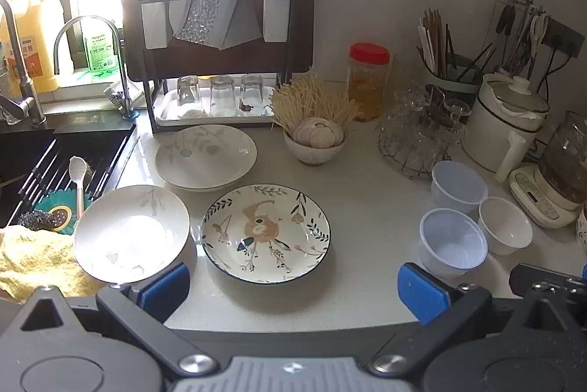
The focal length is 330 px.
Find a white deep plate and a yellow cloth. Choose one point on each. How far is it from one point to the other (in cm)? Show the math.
White deep plate: pixel (262, 233), depth ≈ 48.8 cm
Yellow cloth: pixel (29, 259), depth ≈ 38.2 cm
Difference across the image ≈ 36.7 cm
Depth difference = 48.8 − 38.2 = 10.6 cm
Straight-line distance = √(difference across the image² + depth difference²) = √(36.7² + 10.6²) = 38.2 cm
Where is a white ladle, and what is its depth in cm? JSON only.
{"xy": [78, 166], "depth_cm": 63.0}
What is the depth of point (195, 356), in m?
0.061
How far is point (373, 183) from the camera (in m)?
0.604
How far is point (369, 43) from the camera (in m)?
0.721
